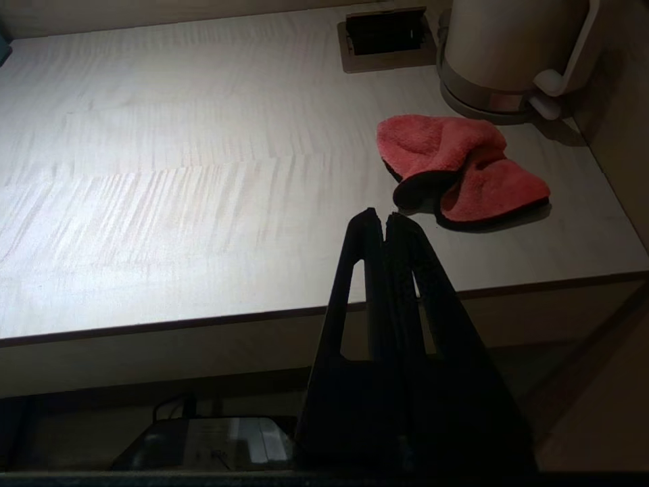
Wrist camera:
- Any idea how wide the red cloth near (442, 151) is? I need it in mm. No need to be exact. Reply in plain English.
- The physical width of the red cloth near (442, 151) comes out to 158 millimetres.
